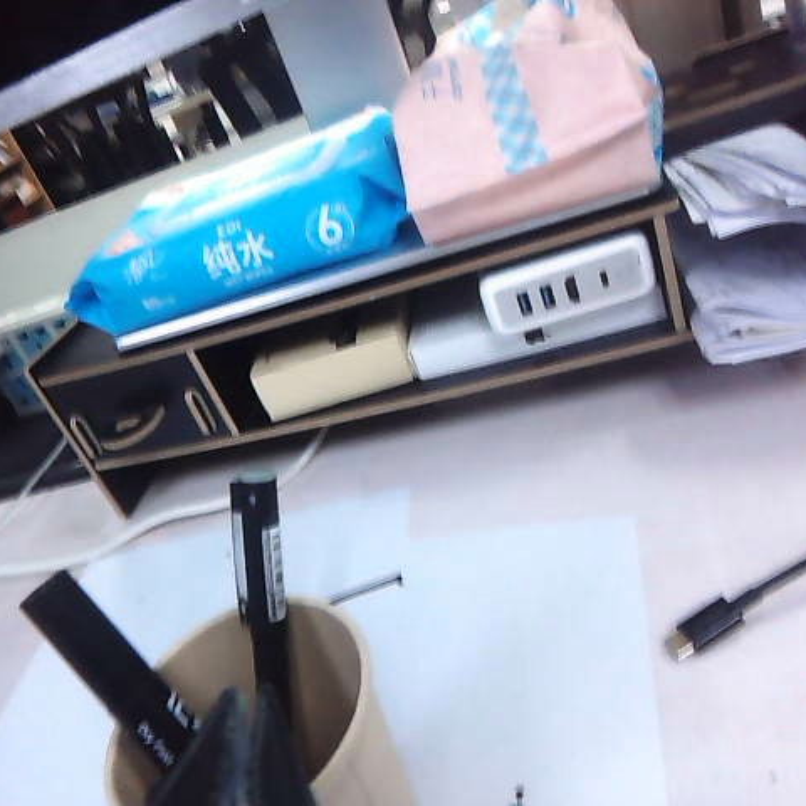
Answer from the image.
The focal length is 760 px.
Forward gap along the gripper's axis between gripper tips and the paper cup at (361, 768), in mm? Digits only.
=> 48
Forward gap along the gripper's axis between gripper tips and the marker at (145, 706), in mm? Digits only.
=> 68
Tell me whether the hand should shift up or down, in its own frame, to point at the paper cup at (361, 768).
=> down
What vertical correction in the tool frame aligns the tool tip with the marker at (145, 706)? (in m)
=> down: 0.093
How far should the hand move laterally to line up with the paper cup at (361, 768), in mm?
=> right: 17
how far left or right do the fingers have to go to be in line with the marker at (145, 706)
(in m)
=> left: 0.040
